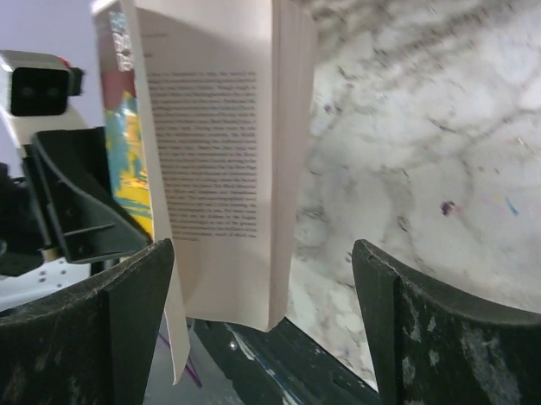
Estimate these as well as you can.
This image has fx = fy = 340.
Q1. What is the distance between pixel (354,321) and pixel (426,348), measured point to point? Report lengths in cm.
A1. around 20.1 centimeters

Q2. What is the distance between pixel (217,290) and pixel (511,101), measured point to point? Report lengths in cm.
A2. around 19.6 centimeters

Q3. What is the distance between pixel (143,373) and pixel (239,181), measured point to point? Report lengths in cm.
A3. around 9.3 centimeters

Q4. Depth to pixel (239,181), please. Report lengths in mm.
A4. around 170 millimeters

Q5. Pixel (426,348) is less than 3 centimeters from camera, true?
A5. no

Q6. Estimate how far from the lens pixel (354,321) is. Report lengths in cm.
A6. around 26.5 centimeters

